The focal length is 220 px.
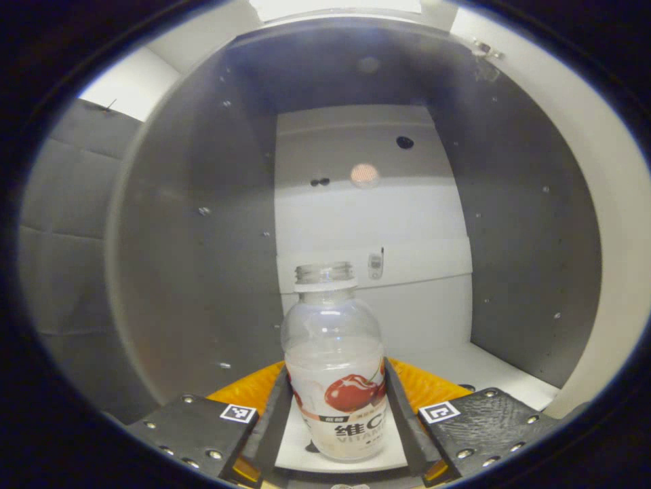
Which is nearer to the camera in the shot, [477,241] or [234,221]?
[234,221]

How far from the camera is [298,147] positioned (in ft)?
1.379

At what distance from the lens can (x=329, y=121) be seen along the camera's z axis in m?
0.418

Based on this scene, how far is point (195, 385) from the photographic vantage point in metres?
0.114

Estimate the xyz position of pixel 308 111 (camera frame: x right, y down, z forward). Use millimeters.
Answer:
(-45, -359, 427)

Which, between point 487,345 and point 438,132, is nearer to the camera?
point 487,345

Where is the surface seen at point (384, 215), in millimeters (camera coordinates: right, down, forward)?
(108, -61, 387)

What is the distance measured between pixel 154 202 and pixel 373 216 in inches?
13.62

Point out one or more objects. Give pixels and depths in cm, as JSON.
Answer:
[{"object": "white shelf", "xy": [483, 369], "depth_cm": 21.8}]

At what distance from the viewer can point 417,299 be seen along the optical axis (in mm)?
365

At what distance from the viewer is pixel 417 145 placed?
39.1 centimetres

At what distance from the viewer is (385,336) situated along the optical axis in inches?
14.37

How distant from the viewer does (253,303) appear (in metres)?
0.258

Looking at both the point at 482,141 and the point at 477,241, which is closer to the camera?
the point at 482,141

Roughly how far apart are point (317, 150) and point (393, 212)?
0.703 ft

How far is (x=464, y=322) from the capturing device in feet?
1.135

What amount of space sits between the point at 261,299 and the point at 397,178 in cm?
34.4

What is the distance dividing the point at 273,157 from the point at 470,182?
0.391 meters
